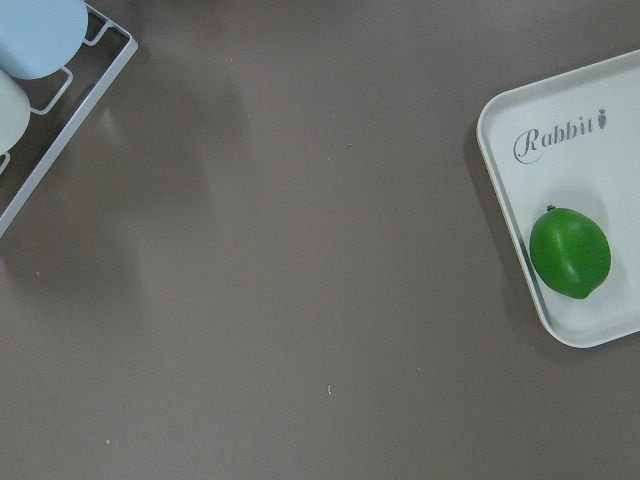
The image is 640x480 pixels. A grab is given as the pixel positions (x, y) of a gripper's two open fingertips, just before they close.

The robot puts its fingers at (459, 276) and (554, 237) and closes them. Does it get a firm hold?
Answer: No

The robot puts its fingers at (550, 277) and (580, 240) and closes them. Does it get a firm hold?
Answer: No

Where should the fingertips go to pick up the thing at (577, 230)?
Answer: [[551, 197], [566, 307]]

